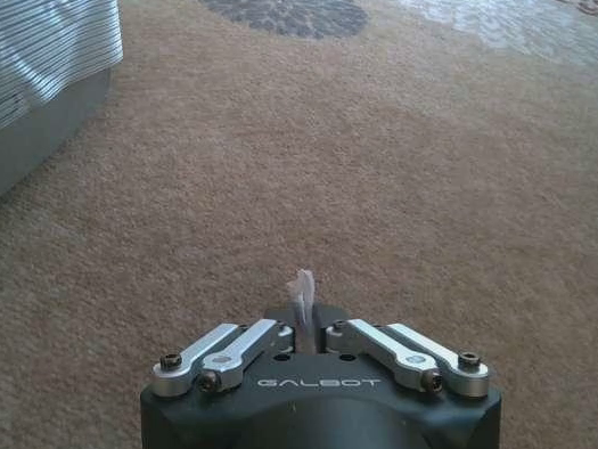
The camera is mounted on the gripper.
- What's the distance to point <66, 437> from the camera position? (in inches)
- 8.0 inches.
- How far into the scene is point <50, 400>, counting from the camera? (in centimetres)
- Point <50, 400> sits about 21.2 centimetres away.
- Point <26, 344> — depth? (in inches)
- It's roughly 8.9 inches from the lens.
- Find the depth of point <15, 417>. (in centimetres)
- 20.4 centimetres or so.
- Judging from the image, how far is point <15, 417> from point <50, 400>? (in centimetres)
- Around 1.6 centimetres, point to point.
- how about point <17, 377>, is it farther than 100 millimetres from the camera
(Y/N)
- Y.
